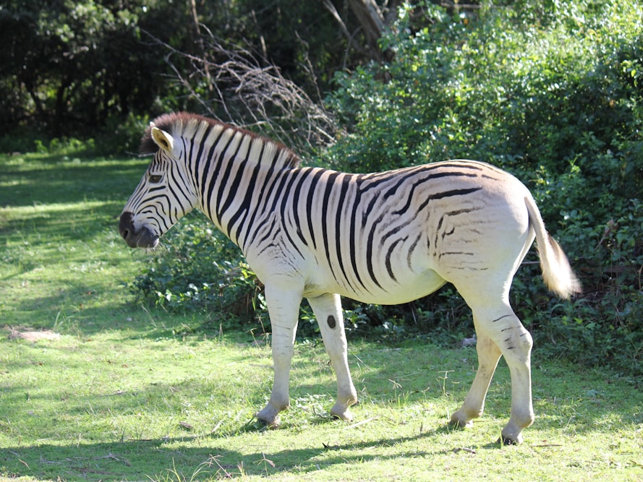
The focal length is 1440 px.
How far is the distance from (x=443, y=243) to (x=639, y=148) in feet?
16.7

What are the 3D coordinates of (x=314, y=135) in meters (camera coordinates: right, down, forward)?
(-0.11, -1.55, 21.19)

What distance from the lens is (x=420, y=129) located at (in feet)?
54.8

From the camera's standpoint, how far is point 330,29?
39.4m

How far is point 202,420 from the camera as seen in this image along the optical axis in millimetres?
10923

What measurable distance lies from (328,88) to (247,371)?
25.8 metres

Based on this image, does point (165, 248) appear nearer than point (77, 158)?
Yes

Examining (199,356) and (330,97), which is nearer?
(199,356)

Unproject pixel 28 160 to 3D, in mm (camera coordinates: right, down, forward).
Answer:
(-8606, -2380, 42305)

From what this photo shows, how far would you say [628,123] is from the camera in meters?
15.1

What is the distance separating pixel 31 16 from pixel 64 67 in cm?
1273

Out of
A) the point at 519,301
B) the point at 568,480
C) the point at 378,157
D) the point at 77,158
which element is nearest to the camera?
the point at 568,480

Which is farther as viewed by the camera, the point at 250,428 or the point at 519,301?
the point at 519,301

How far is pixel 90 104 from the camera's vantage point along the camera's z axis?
5203cm

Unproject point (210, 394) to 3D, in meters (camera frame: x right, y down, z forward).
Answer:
(-0.93, 1.29, 12.02)

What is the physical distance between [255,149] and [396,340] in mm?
4208

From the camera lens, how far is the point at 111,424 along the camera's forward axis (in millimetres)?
10722

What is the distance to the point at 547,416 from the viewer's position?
34.7ft

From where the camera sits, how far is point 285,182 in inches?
427

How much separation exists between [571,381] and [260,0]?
96.1 ft

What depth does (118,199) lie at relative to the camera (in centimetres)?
3073

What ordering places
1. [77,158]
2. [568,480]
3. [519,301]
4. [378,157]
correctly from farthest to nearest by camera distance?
1. [77,158]
2. [378,157]
3. [519,301]
4. [568,480]

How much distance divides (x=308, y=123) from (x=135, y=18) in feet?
62.9
